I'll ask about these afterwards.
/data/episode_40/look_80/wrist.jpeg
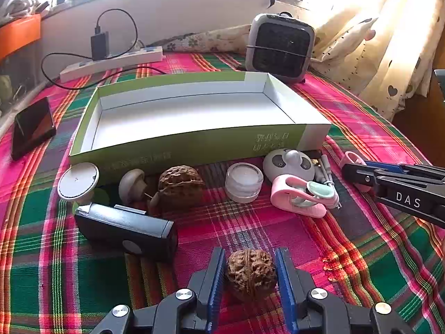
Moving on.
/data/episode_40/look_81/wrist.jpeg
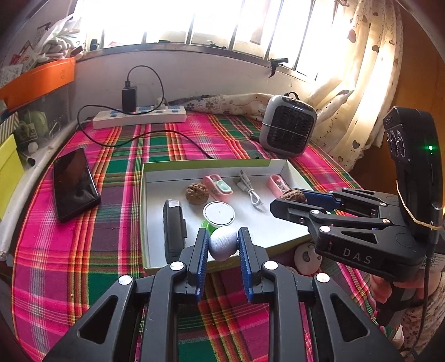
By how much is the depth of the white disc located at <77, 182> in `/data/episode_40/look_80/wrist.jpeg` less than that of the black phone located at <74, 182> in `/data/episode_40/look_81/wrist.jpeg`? 8.2 cm
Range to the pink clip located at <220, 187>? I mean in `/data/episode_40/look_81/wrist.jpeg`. 22.3 cm
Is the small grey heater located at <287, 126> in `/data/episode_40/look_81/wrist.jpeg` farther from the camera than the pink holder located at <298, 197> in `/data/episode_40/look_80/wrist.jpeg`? Yes
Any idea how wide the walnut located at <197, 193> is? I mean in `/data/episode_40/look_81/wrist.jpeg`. 3.0 cm
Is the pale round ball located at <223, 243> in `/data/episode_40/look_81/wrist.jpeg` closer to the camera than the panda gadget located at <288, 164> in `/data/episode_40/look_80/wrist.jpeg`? Yes
